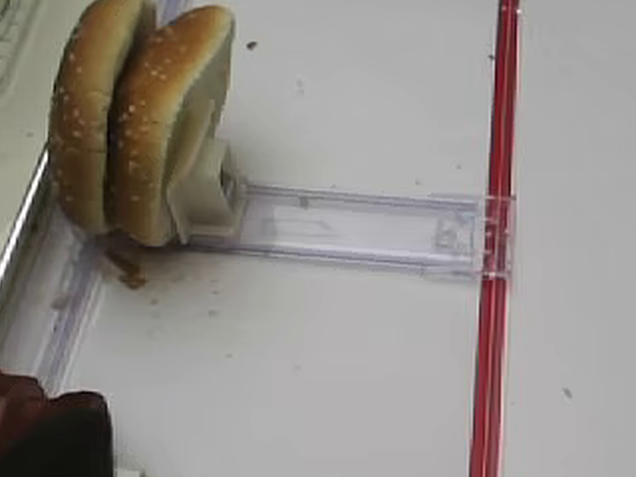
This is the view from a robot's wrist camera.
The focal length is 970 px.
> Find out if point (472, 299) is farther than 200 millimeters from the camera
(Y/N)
Y.
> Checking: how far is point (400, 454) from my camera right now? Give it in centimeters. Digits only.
35.1
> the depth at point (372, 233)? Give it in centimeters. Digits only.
40.4
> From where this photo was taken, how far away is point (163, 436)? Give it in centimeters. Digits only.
36.3
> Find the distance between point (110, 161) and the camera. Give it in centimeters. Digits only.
34.9
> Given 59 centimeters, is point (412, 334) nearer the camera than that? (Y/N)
Y.
